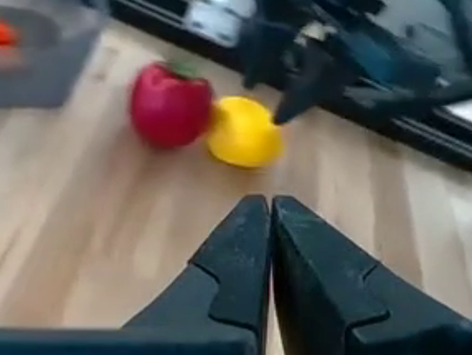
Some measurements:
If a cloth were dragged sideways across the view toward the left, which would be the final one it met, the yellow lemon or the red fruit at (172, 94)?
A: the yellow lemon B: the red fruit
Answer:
B
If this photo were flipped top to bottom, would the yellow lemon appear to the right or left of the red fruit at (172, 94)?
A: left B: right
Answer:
B
